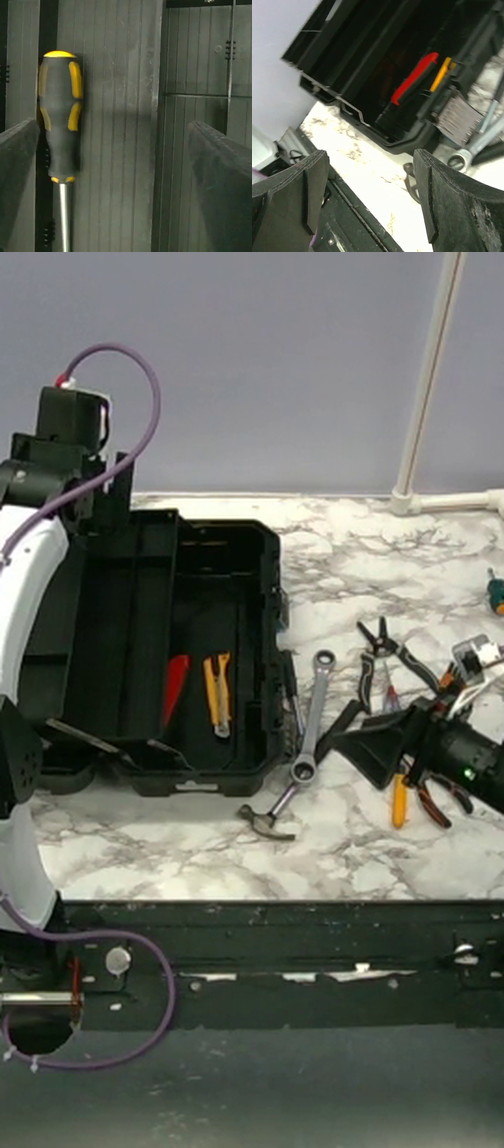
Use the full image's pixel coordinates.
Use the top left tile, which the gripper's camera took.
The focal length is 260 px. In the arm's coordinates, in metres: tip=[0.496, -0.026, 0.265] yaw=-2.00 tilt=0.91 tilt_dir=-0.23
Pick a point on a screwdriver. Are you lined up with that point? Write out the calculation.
Screwdriver: pixel (62, 118)
Spot straight below the gripper: (133, 119)
Error right in the picture ≈ -0.052 m
Error up in the picture ≈ 0.001 m
Picture right, in the arm's axes = (cos(yaw), sin(yaw)) = (cos(-2.00), sin(-2.00)) = (-0.416, -0.909)
Picture up, in the arm's axes = (-sin(yaw), cos(yaw)) = (0.909, -0.416)
Move = error right * picture right + error up * picture up = -0.052 * (-0.416, -0.909) + 0.001 * (0.909, -0.416) = (0.023, 0.047) m
Goal = tip + move = (0.496, -0.026) + (0.023, 0.047) = (0.519, 0.021) m
Length of the move = sqrt(0.023^2 + 0.047^2) = 0.052 m
Lined up (within 0.02 m)? 0.052 >= 0.02, so no
